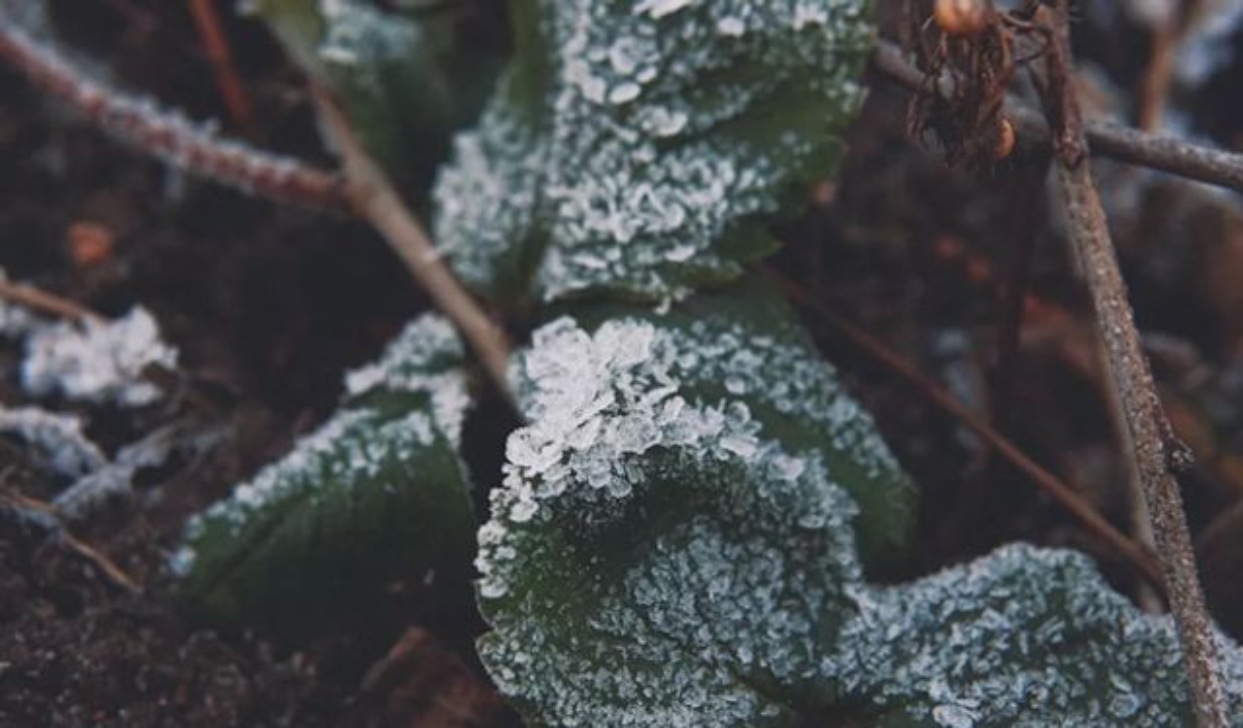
For this image, determine the depth of the brown stick located at (983, 435).
A: 25.9 centimetres
B: 139.7 centimetres
C: 45.5 centimetres
D: 79.7 centimetres
A
